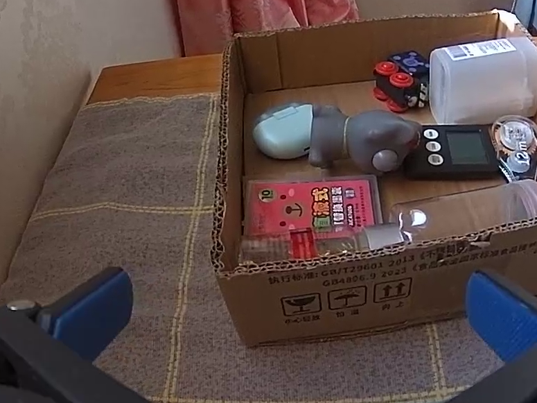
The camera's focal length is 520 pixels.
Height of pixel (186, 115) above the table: 0.0 cm.
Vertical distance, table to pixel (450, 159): 2.8 cm.
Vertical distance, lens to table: 28.0 cm.
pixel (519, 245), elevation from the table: 6.6 cm.
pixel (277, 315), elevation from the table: 3.7 cm.
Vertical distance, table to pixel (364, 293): 4.8 cm.
